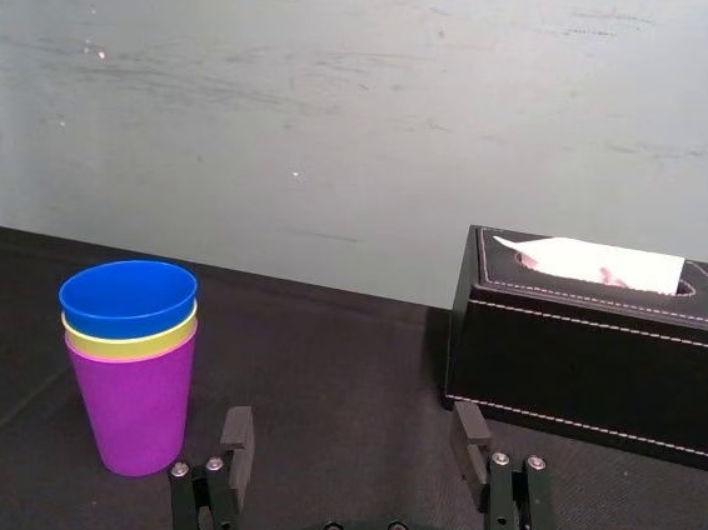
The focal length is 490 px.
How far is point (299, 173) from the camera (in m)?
0.728
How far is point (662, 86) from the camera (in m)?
0.574
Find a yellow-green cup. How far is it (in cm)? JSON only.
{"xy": [128, 344], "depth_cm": 22.0}
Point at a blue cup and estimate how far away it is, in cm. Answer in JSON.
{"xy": [128, 296], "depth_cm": 27.0}
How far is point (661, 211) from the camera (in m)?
0.624
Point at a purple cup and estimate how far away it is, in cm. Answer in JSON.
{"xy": [135, 410], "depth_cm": 23.8}
